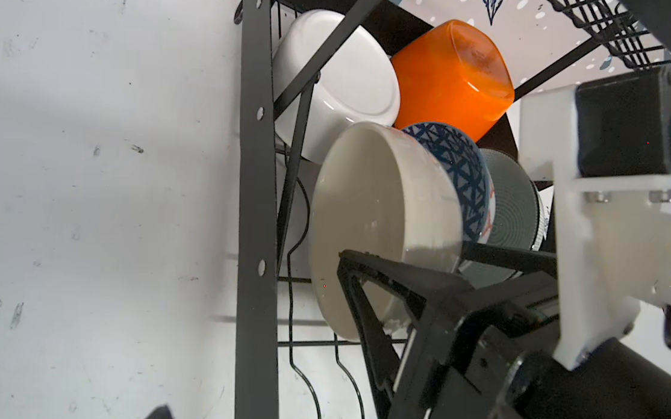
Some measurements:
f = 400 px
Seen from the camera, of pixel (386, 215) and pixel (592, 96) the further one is pixel (386, 215).
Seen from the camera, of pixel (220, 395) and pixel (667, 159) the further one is pixel (220, 395).
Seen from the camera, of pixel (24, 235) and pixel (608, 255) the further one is pixel (24, 235).
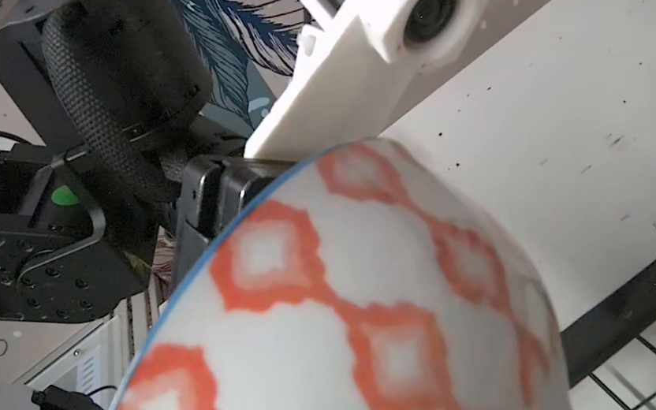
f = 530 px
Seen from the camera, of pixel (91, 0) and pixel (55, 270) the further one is pixel (55, 270).
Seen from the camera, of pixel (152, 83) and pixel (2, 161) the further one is pixel (2, 161).
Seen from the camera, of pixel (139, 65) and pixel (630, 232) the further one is pixel (630, 232).
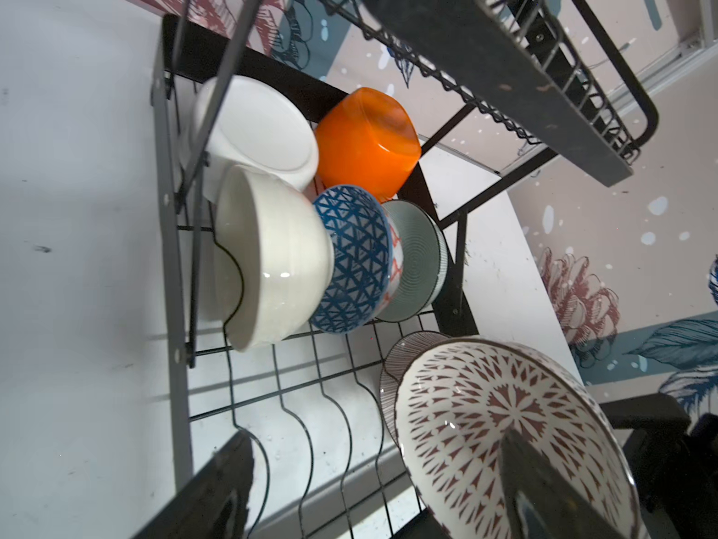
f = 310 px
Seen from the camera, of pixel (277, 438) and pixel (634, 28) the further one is pixel (634, 28).
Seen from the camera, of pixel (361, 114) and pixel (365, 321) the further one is pixel (361, 114).
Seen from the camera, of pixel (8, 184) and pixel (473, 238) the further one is pixel (473, 238).
